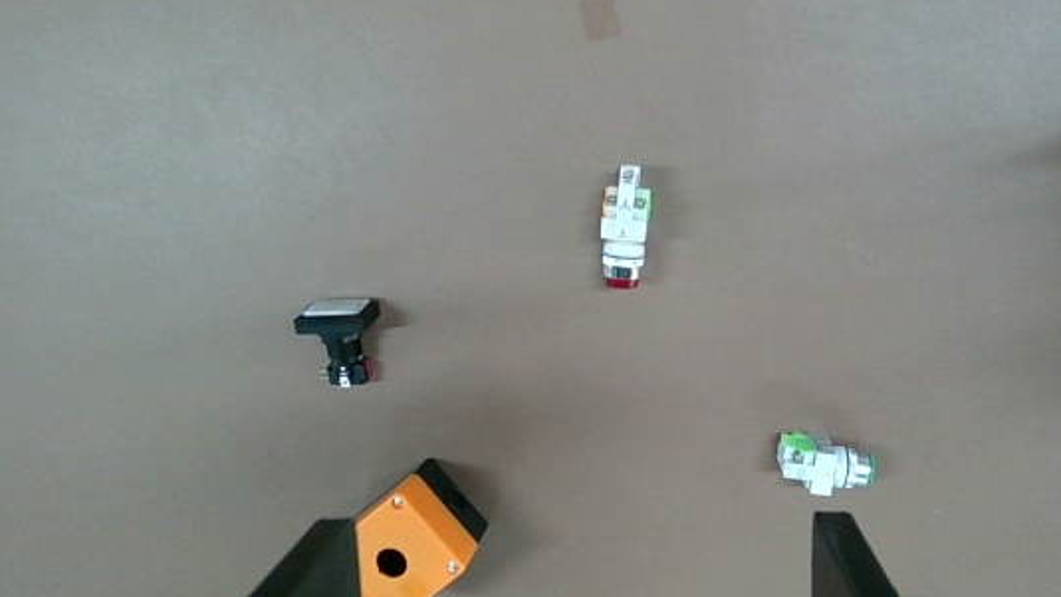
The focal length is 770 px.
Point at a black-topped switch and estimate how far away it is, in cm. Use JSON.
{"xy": [342, 336], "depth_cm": 53.6}
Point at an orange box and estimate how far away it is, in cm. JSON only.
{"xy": [415, 544], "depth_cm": 51.5}
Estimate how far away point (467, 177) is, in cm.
54.4
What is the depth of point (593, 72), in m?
0.53
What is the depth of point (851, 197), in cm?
52.8
